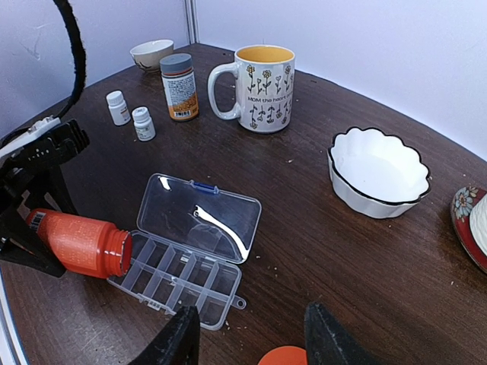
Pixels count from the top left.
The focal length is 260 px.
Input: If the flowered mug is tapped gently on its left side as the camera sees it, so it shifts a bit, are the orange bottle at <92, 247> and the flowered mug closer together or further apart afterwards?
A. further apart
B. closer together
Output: A. further apart
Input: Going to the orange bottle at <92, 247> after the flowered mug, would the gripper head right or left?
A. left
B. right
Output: A. left
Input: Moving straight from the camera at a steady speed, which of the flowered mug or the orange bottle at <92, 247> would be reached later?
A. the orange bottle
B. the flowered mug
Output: B. the flowered mug
